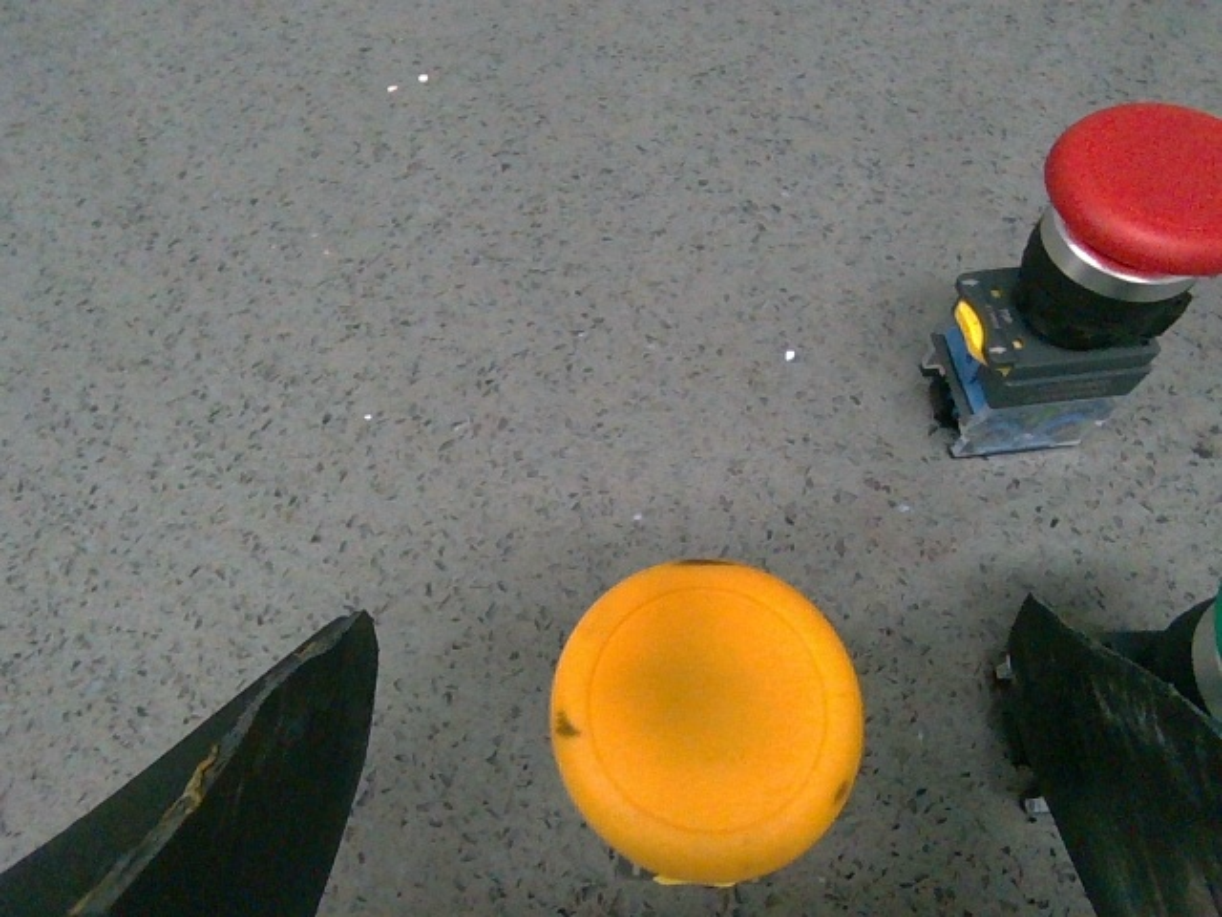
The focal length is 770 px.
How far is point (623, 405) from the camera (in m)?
0.198
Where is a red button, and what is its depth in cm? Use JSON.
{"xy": [1142, 188], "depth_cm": 12.9}
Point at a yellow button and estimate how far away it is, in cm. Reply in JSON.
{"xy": [705, 721], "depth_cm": 8.8}
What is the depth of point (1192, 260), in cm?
12.6
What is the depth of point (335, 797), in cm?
8.8
